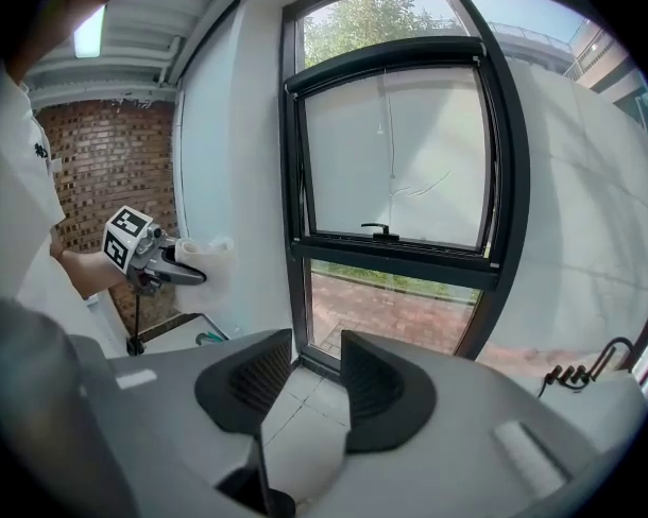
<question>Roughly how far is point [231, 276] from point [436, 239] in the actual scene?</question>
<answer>69.2 cm</answer>
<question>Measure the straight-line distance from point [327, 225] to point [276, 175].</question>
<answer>35.1 cm</answer>
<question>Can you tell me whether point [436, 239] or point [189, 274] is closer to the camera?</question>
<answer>Point [189, 274]</answer>
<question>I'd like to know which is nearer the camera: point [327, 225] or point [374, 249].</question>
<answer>Point [374, 249]</answer>
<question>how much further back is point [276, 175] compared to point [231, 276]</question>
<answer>40.8 cm</answer>
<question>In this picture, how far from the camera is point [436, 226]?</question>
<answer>55.0 cm</answer>
